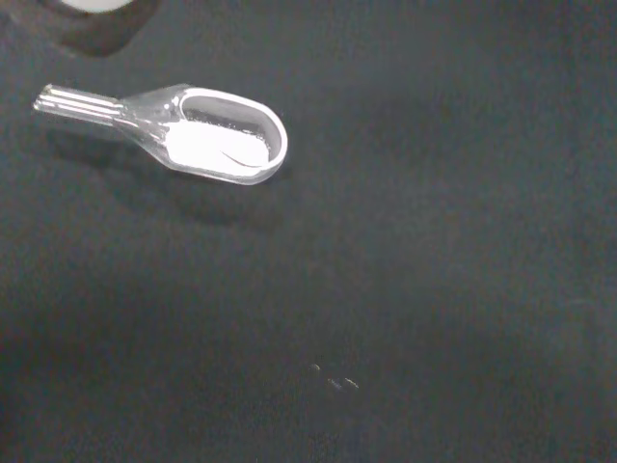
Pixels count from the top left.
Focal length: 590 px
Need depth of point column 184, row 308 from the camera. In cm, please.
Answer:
roughly 22.7 centimeters
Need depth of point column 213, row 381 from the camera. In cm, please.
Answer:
roughly 21.6 centimeters
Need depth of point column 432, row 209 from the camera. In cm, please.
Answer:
roughly 25.9 centimeters
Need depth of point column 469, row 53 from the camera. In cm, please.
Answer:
roughly 30.3 centimeters
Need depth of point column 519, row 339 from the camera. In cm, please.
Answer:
roughly 23.6 centimeters
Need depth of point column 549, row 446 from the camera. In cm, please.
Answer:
roughly 22.1 centimeters
